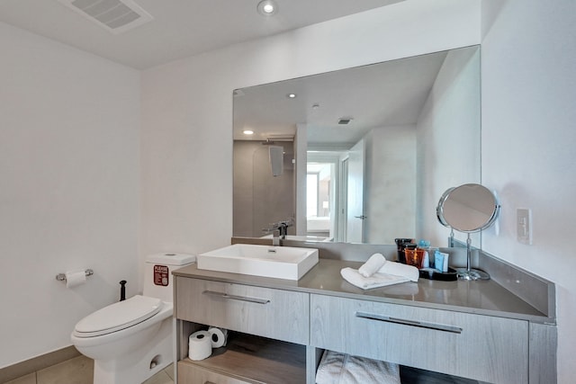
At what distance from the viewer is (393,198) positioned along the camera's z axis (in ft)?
5.33

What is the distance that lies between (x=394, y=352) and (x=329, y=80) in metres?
1.52

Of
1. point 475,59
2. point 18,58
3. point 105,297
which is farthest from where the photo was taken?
point 105,297

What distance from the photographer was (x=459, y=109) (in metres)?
1.46

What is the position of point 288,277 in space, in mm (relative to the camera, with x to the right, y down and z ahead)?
(2, 412, 1285)

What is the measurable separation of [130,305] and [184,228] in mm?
647

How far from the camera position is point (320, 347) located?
114cm

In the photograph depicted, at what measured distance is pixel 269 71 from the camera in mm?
1903

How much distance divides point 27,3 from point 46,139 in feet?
2.77

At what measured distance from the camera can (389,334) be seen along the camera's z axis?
1036 millimetres

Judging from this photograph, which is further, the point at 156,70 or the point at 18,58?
the point at 156,70

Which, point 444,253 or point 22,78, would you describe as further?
point 22,78

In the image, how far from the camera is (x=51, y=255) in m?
1.96

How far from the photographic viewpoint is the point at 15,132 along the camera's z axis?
5.89 feet

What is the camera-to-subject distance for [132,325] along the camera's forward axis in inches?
62.7

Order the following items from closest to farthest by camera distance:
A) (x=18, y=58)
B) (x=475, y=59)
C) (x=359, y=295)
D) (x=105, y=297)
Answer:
(x=359, y=295) → (x=475, y=59) → (x=18, y=58) → (x=105, y=297)

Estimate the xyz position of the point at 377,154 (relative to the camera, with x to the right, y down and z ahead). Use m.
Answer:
(0.56, -0.24, 1.67)

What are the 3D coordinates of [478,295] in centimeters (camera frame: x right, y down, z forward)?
(75, 41, 106)

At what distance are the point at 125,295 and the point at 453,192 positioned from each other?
266 cm

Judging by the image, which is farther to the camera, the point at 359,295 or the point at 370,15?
the point at 370,15

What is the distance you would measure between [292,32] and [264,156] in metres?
0.87

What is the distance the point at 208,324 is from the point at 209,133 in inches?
54.1

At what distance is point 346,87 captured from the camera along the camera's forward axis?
1708mm
